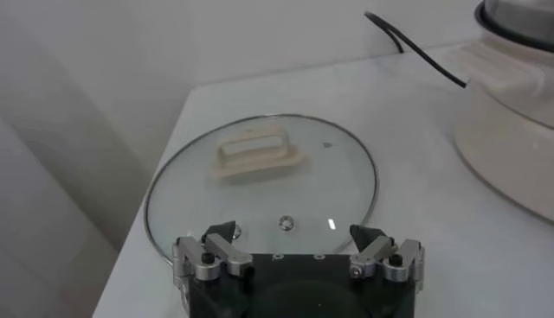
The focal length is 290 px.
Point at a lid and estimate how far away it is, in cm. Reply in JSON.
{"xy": [275, 174], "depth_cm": 35.5}
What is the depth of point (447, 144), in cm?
36.1
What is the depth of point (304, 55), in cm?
59.0
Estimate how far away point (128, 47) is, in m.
0.549
